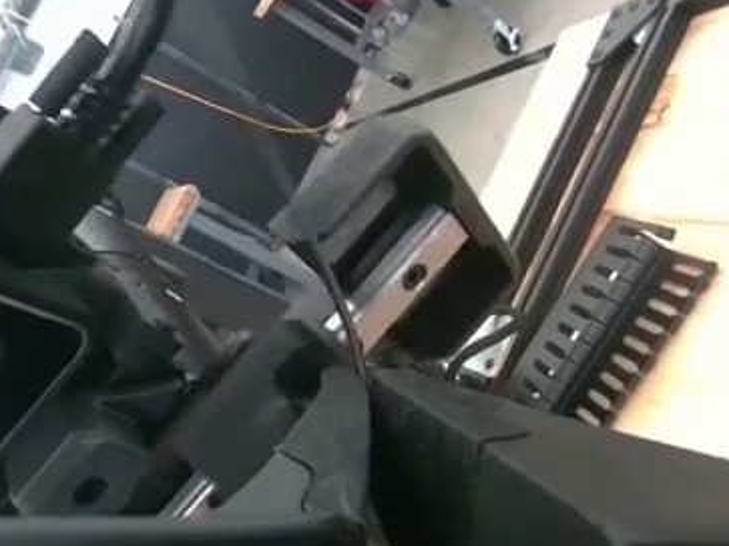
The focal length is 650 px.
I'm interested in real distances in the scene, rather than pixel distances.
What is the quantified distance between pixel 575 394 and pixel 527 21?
9.707 feet

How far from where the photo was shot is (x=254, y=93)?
449.1cm

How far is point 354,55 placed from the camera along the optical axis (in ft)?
14.248

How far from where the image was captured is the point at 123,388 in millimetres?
140

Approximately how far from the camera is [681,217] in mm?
457

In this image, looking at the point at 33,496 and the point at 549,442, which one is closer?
the point at 549,442

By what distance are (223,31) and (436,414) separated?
4693 mm

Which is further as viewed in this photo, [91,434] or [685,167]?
[685,167]

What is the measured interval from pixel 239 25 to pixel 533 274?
4308mm

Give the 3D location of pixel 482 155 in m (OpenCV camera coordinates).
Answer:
(0.488, -0.493, 2.787)

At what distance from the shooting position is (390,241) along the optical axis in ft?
0.496

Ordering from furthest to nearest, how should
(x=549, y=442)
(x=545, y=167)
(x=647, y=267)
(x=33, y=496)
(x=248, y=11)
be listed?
(x=248, y=11) → (x=545, y=167) → (x=647, y=267) → (x=33, y=496) → (x=549, y=442)

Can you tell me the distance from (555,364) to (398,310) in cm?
30.9

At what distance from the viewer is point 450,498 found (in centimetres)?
6.6

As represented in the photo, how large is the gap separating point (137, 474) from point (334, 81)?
4.759 metres

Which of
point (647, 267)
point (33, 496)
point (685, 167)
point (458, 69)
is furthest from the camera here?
point (458, 69)

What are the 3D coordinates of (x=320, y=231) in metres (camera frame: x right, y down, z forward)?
(-0.009, -0.008, 0.131)

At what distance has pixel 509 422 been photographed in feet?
0.230

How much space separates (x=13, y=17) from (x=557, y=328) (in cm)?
481.1

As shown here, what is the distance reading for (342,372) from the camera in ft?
0.340

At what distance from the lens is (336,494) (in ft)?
0.209

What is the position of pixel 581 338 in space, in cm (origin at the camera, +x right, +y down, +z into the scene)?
(13.5, 4.1, 42.2)

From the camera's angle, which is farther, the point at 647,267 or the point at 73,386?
the point at 647,267
